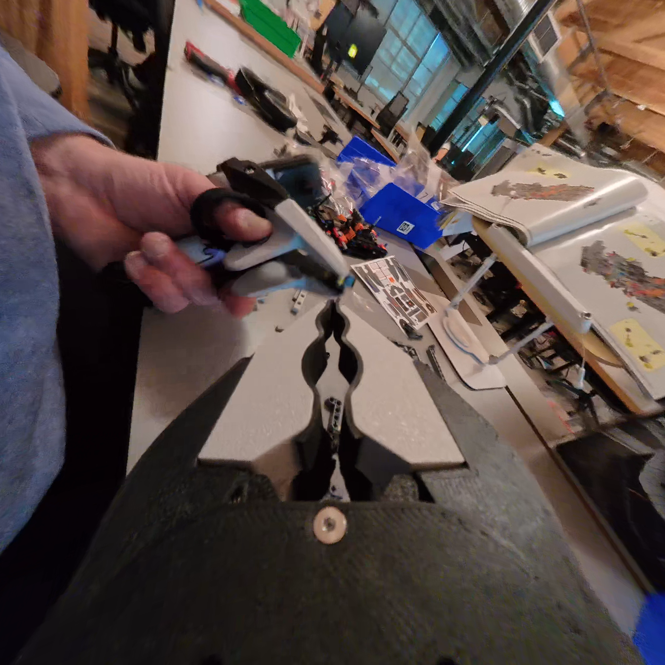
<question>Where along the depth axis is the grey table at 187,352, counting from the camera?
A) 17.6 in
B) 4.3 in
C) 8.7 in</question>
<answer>C</answer>
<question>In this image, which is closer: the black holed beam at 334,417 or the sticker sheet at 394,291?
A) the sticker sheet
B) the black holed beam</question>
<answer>B</answer>
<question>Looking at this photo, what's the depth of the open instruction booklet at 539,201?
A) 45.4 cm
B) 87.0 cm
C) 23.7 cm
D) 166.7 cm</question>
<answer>A</answer>
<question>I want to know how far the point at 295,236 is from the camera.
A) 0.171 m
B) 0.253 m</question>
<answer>A</answer>
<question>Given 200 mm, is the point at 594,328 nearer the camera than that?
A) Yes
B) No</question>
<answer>B</answer>
